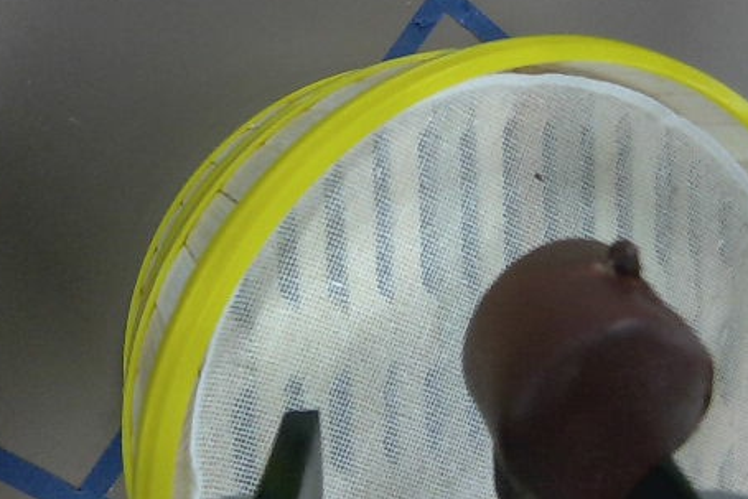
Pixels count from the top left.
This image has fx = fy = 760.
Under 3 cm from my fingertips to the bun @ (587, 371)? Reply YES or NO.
NO
